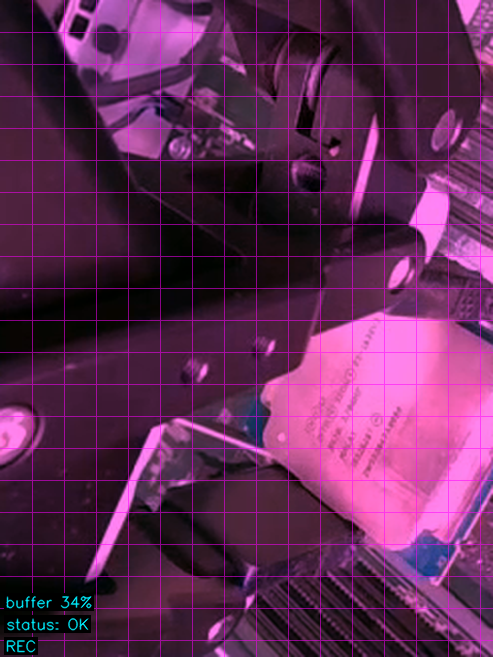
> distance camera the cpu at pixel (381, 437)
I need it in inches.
5.6 inches.
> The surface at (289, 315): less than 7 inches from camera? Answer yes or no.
Yes.
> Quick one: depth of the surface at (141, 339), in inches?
2.8 inches.
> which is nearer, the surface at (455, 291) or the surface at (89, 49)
The surface at (455, 291).
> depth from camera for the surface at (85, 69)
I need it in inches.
11.6 inches.
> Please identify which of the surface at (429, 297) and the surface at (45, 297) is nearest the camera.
The surface at (45, 297).
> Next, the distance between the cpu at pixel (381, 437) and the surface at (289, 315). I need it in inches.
2.4 inches.
